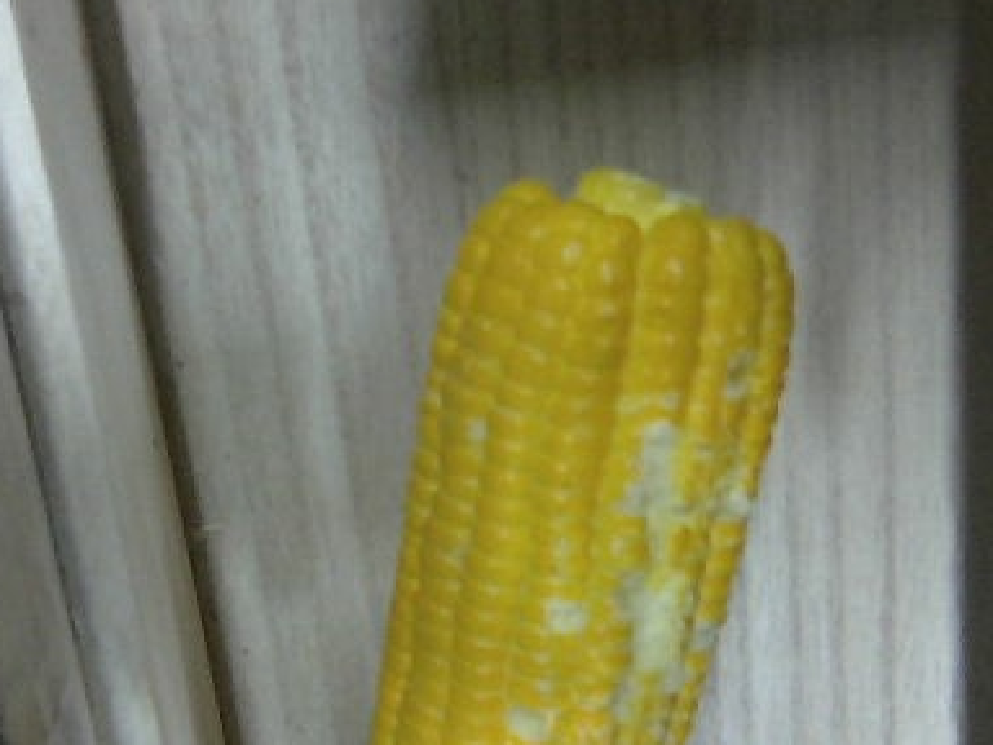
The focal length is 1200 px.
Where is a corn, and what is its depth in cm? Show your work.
Position in the image: (611, 327)
Endpoints: (400, 565), (714, 628)
Size in pixels = sqrt((714 - 400)^2 + (628 - 565)^2) = 320 px
True size: about 4.4 cm
Distance = focal length * true size / size in pixels = 1200 * 4.4 / 320 = 16.5 cm
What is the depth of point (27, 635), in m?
0.145
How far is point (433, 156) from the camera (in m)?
0.191
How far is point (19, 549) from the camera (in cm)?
14.6
